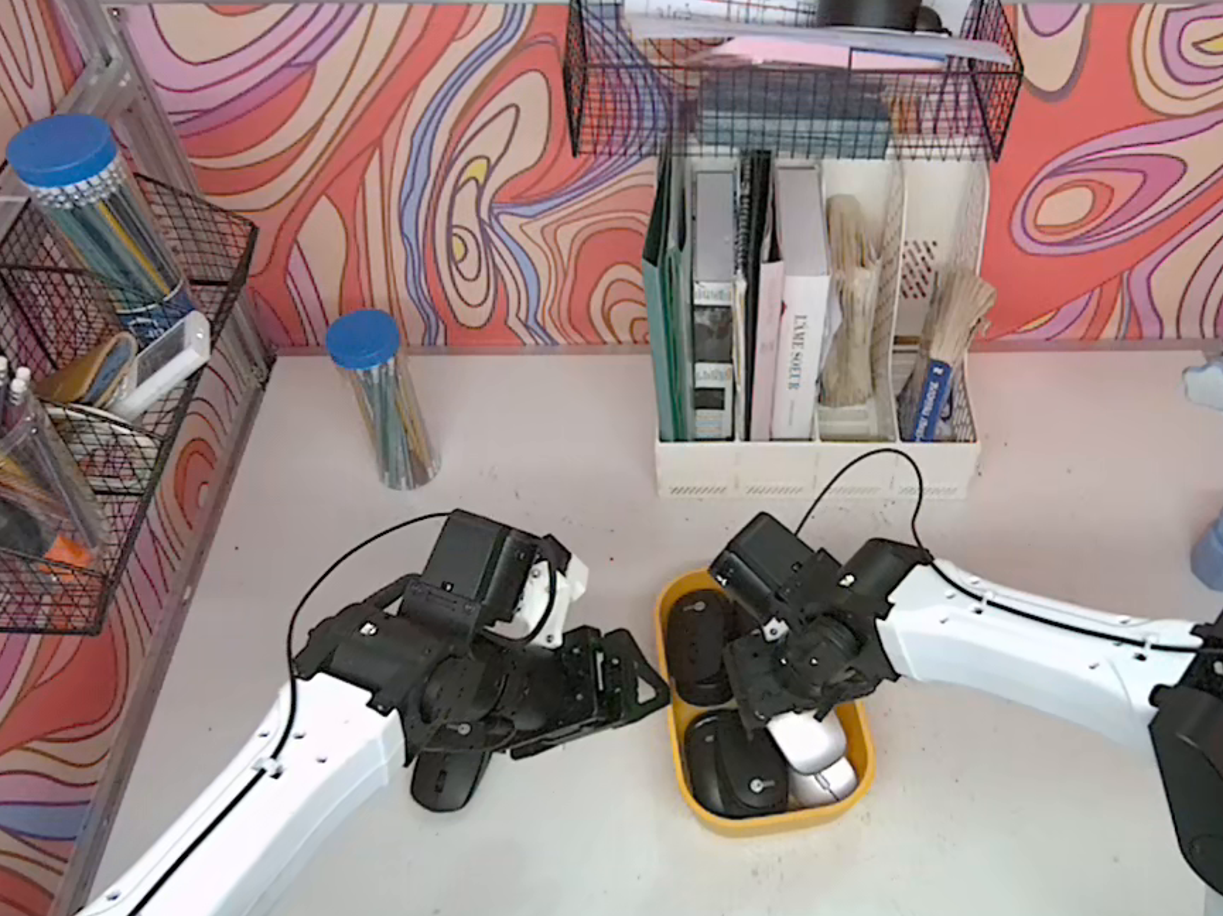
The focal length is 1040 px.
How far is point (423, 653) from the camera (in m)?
0.559
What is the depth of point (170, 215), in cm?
85.6
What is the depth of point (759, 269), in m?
0.871
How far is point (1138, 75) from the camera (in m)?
1.015
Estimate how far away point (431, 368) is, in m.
1.264
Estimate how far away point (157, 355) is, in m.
0.771
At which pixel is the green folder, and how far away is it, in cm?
(669, 267), 88.3 cm
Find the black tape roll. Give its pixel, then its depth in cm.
(847, 0), 84.0 cm
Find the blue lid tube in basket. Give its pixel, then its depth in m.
(71, 167), 0.706 m
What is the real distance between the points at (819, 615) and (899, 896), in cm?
32.7
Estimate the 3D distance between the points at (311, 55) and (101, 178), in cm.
32.3
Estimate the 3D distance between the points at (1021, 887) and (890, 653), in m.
0.361
